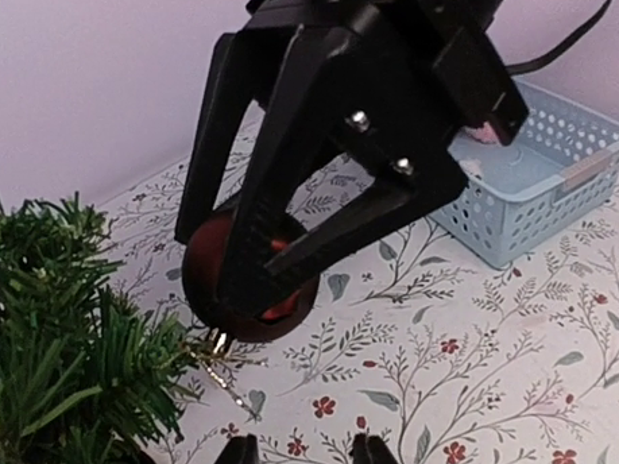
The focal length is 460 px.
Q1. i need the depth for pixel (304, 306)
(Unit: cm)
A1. roughly 15 centimetres

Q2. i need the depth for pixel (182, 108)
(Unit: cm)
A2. roughly 64 centimetres

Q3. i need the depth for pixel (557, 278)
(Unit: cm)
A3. roughly 36 centimetres

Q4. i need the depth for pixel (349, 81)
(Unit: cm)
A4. roughly 10 centimetres

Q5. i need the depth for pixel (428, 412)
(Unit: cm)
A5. roughly 29 centimetres

